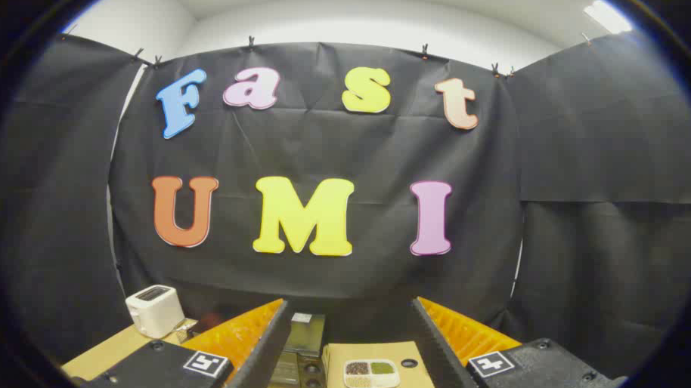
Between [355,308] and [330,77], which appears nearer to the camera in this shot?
[355,308]

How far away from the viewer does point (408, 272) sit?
0.791 m

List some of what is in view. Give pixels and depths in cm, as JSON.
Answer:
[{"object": "toaster oven", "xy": [300, 359], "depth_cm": 38.6}]

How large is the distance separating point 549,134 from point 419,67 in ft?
2.060

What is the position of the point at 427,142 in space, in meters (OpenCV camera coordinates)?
(0.300, -0.223, 0.846)

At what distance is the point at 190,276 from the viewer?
29.08 inches

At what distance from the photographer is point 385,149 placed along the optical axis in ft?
2.805

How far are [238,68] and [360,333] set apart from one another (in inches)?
53.25

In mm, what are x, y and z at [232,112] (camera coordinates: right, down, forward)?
(-453, -383, 850)

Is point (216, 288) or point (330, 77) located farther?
point (330, 77)

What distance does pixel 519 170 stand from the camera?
2.694 feet

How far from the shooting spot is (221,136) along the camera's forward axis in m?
0.838

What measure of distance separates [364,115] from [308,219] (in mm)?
478

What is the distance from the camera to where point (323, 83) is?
2.841ft

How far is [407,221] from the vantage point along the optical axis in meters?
0.813

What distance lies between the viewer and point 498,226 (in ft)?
2.610

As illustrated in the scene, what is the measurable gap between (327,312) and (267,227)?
0.406 meters
